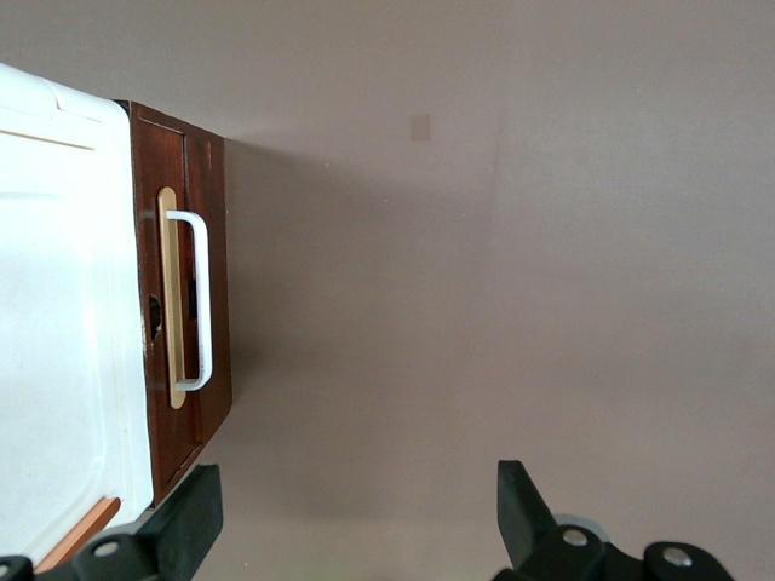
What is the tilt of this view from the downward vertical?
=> 11 degrees
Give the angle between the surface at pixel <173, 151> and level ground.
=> 89 degrees
